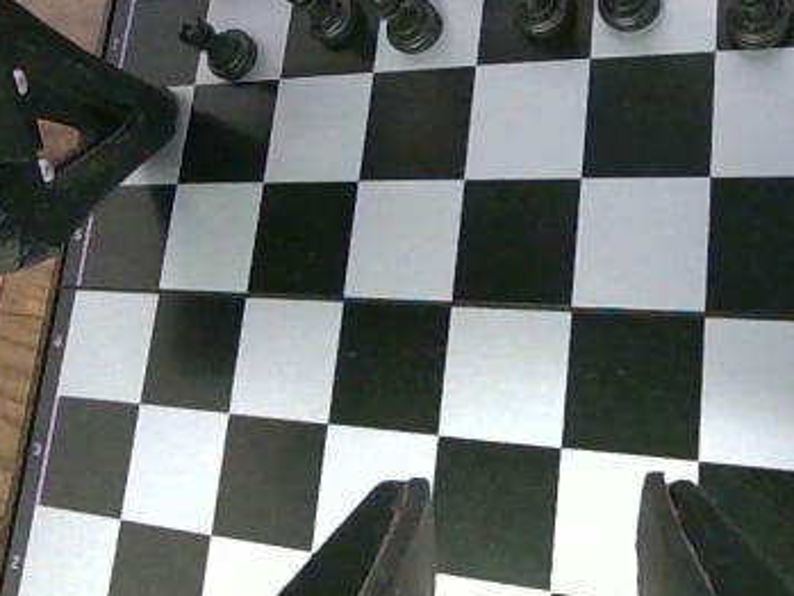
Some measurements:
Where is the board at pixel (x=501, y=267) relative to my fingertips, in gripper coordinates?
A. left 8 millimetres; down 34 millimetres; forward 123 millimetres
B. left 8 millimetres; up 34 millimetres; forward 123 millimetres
A
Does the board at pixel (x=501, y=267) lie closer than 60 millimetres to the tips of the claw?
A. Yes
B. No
B
